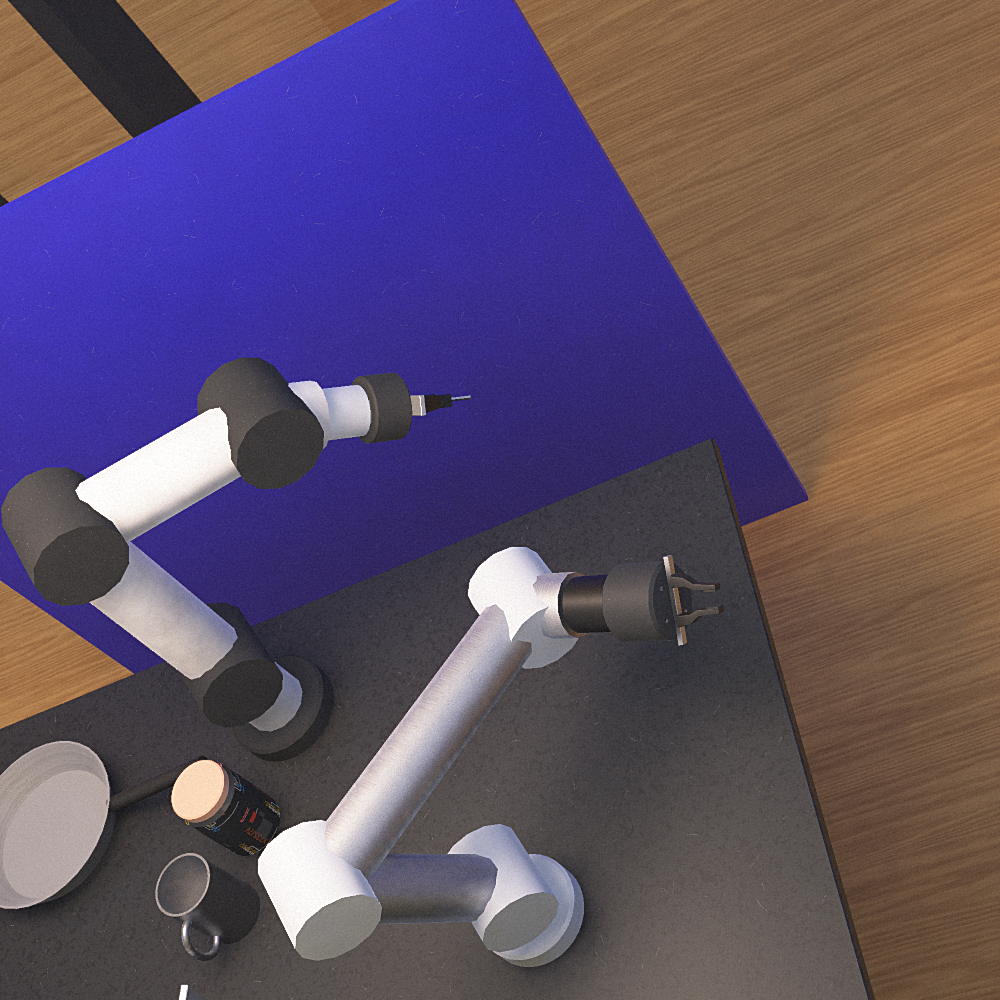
What is the depth value of the pan at (x=60, y=819)?
Answer: 2.27 meters
How far do you reckon the pan at (x=60, y=819) is from the jar at (x=225, y=807)?
Answer: 0.38 meters
Compared with the jar at (x=225, y=807), is pixel (x=205, y=594) closer to the camera? True or false?
Answer: False
Seen from the camera, which is farther off, pixel (x=20, y=831) or the mug at (x=217, y=907)?
Answer: Pixel (x=20, y=831)
